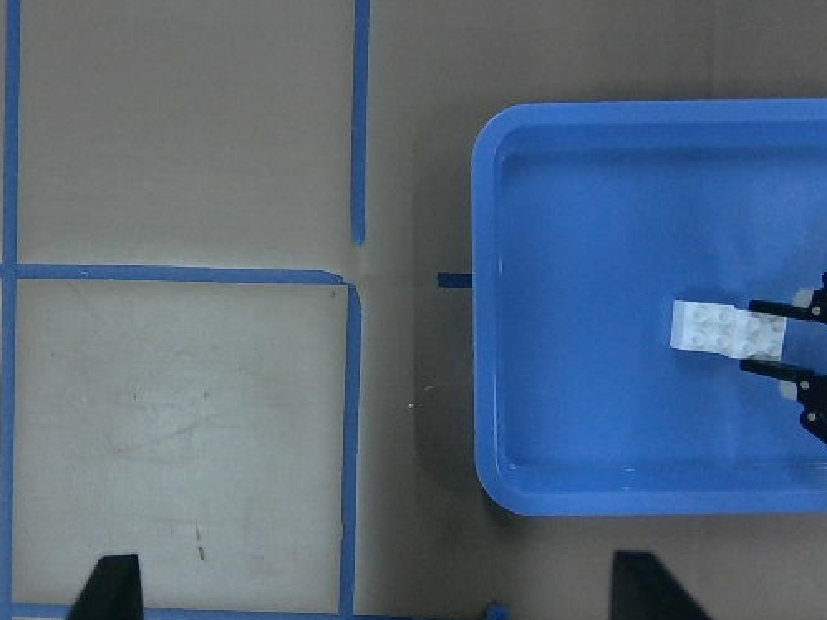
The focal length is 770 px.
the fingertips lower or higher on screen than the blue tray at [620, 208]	lower
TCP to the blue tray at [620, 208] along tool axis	37.7 cm
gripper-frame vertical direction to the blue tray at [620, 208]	up
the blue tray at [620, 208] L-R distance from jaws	right 18.9 cm
